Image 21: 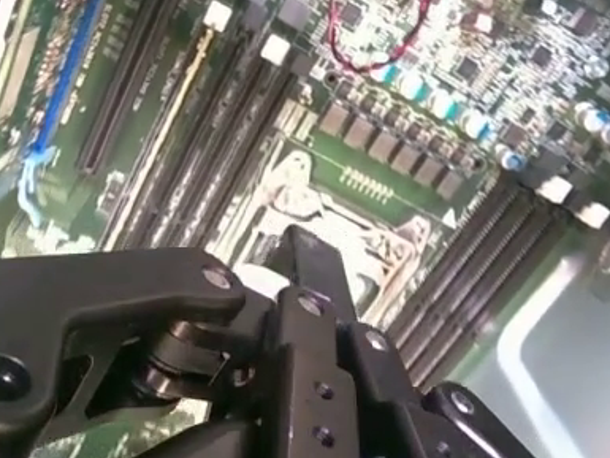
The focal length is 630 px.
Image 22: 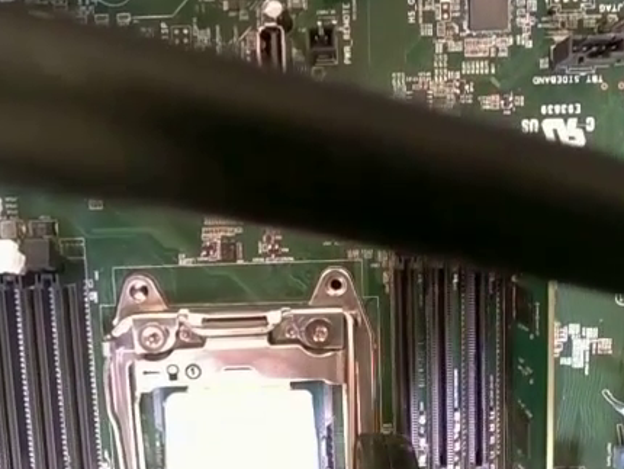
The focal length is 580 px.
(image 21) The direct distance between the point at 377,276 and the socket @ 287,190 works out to 5.1 centimetres.
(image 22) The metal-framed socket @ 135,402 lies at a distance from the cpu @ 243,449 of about 3.3 centimetres.
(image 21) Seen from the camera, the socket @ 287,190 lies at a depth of 23.9 centimetres.
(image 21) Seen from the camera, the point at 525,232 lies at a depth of 25.4 centimetres.
